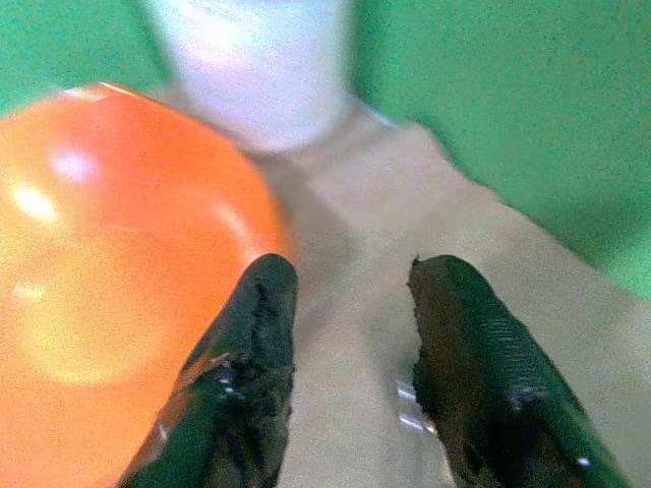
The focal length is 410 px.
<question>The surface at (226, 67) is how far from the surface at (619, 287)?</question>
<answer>around 26.2 centimetres</answer>
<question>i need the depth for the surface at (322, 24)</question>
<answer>around 22.9 centimetres</answer>
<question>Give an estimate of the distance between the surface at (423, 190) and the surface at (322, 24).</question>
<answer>around 11.7 centimetres</answer>
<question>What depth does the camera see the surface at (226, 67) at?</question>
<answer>around 23.5 centimetres</answer>
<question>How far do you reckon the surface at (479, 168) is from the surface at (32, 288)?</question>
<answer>around 28.3 centimetres</answer>
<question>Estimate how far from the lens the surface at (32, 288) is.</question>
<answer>around 23.7 centimetres</answer>
